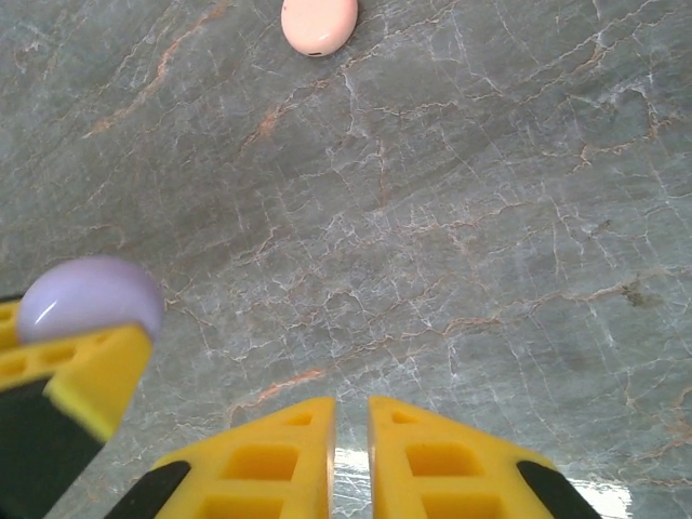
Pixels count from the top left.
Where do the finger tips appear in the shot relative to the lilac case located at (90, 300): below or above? below
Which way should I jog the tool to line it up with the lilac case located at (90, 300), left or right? left
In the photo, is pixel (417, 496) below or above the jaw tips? below
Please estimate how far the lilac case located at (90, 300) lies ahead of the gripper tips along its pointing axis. around 0.062 meters
